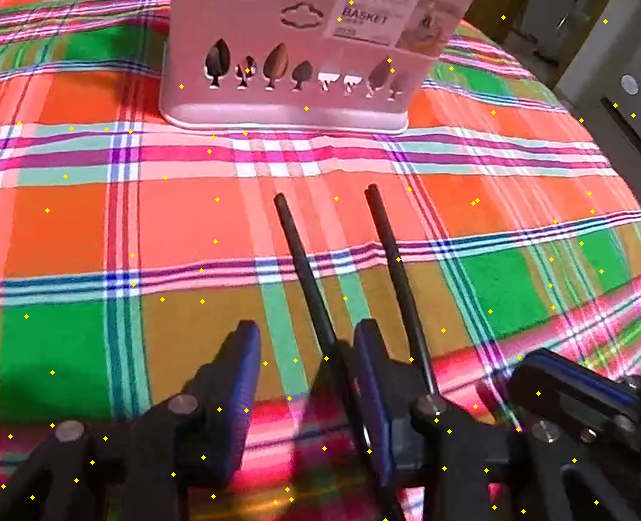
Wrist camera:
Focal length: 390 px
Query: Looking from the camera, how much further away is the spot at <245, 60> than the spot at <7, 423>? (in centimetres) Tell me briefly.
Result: 7.0 centimetres more distance.
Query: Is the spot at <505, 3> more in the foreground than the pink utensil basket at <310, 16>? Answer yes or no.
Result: No
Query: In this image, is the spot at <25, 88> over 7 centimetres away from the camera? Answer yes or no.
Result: Yes
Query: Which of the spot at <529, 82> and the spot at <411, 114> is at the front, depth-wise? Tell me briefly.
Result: The spot at <411, 114>, I think.
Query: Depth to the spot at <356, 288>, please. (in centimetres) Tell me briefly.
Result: About 15.1 centimetres from the camera.
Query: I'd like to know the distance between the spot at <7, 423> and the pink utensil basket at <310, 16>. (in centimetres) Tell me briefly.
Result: Somewhere around 19.6 centimetres.
